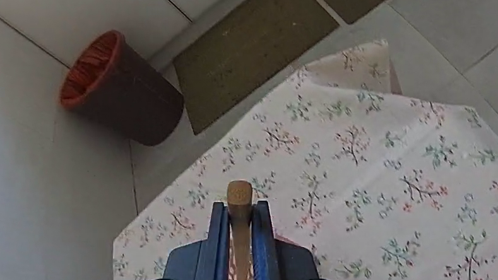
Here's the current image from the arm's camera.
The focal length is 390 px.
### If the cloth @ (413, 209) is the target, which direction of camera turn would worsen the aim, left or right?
left

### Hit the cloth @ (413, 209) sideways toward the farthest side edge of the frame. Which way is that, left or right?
left

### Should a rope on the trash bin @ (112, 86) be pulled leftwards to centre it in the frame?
no

